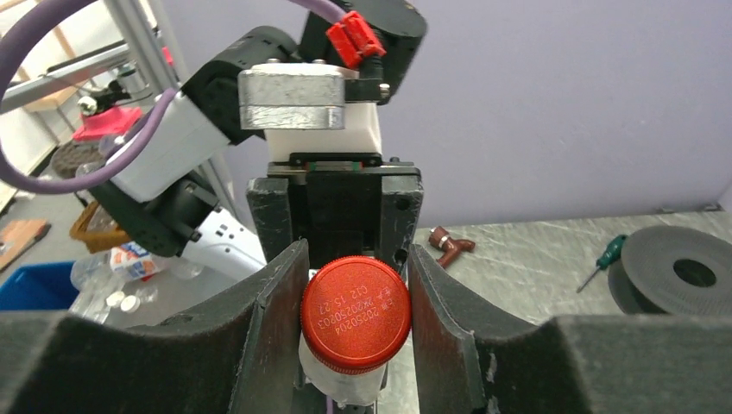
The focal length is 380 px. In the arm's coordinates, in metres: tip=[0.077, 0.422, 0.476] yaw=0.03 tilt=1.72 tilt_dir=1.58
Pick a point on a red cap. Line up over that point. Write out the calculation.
Red cap: pixel (355, 313)
Spot straight below the gripper: below the picture
Error right in the picture ~ -0.001 m
Error up in the picture ~ -0.029 m (measured parallel to the ground, though from here the point appears above the landing spot)
Picture right, in the arm's axes = (cos(yaw), sin(yaw)) = (cos(0.03), sin(0.03)) = (1.000, 0.030)
Picture up, in the arm's axes = (-sin(yaw), cos(yaw)) = (-0.030, 1.000)
Move = error right * picture right + error up * picture up = -0.001 * (1.000, 0.030) + (-0.029) * (-0.030, 1.000) = (0.000, -0.029) m
Target = tip + move = (0.077, 0.422) + (0.000, -0.029) = (0.077, 0.393) m
Length of the move = sqrt(0.000**2 + (-0.029)**2) = 0.029 m
Already lined up (within 0.02 m)? 0.029 >= 0.02, so no
